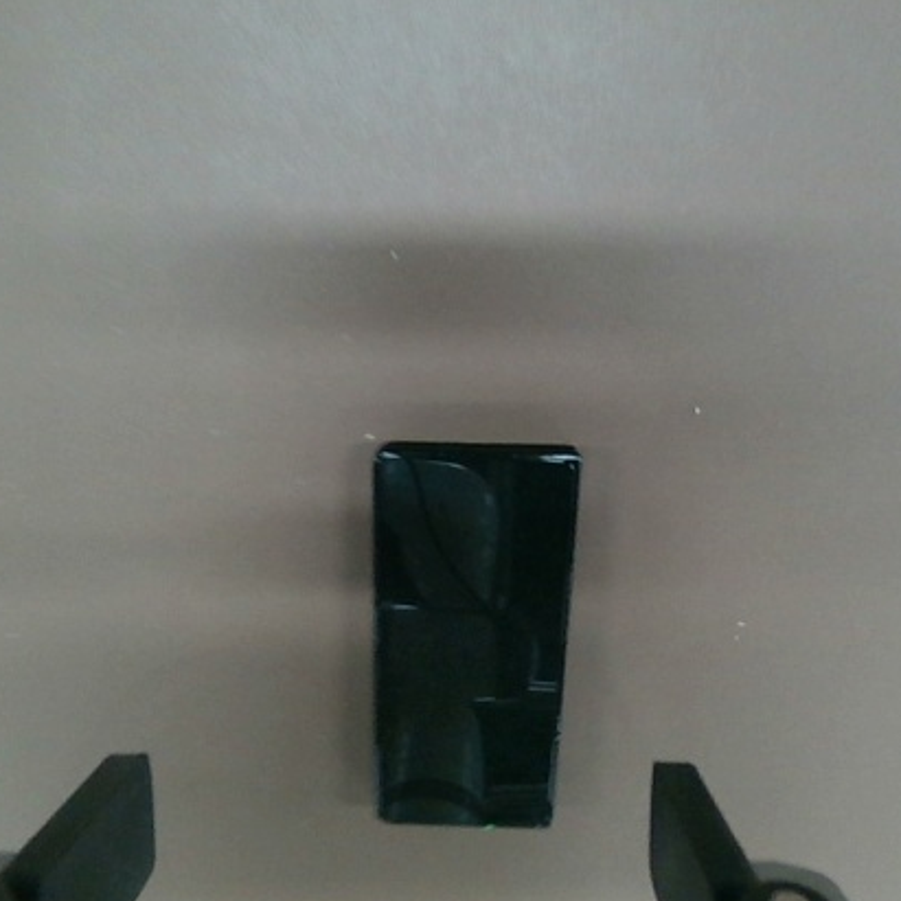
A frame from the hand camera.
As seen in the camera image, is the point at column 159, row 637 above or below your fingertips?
above

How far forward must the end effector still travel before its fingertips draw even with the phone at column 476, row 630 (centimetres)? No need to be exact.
approx. 14 centimetres

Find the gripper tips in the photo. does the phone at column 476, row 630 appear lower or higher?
higher

